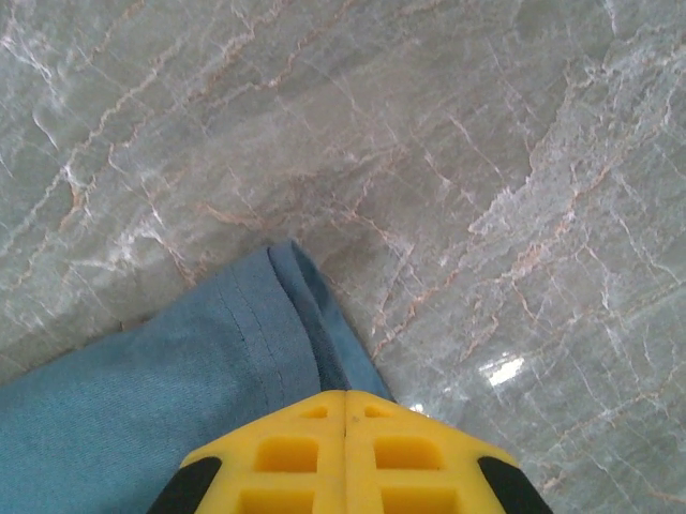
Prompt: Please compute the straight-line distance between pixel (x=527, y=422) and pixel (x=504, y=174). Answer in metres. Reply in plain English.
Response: My estimate is 0.09 m.

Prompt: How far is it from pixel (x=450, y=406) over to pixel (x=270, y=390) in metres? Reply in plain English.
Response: It's about 0.07 m.

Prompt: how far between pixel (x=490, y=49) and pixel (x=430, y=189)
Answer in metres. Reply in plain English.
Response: My estimate is 0.05 m.

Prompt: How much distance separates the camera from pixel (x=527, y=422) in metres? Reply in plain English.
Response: 0.16 m from the camera.

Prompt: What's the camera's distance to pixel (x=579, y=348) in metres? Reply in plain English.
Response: Around 0.16 m.

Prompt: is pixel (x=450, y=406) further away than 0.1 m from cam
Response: Yes.

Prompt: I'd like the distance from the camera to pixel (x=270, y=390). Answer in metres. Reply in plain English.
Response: About 0.14 m.

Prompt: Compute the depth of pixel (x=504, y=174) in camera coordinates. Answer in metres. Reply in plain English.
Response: Maybe 0.15 m.

